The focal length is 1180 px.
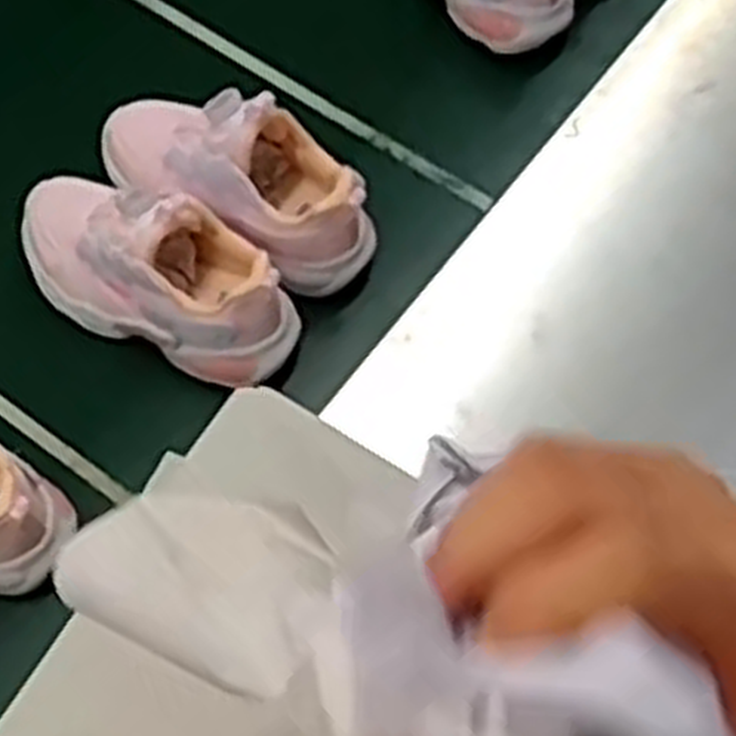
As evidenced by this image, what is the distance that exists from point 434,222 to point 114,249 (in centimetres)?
23.2

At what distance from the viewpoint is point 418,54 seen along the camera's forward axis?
2.890 feet

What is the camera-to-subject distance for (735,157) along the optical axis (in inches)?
32.16

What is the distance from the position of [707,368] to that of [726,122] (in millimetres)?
173

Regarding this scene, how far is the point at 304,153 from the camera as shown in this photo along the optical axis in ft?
2.478

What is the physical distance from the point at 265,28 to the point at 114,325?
274 mm

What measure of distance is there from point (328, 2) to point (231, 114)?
8.55 inches

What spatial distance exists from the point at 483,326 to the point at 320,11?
0.959 feet

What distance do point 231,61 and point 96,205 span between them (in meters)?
0.197

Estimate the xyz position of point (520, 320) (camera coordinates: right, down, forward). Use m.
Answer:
(0.093, -0.028, 0.757)

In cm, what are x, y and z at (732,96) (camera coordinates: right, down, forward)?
(23.6, -17.6, 83.2)

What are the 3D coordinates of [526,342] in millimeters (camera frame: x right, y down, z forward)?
(96, -14, 751)

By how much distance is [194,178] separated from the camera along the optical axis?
0.743 m

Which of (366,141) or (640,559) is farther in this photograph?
(366,141)

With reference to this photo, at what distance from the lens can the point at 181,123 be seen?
2.507ft

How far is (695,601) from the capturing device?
24.5 cm

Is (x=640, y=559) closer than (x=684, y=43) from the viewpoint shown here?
Yes

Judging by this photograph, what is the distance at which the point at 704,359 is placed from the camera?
2.510ft

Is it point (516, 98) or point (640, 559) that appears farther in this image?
point (516, 98)

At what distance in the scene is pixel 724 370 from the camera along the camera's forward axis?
0.761m

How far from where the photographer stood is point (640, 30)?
89.2 centimetres
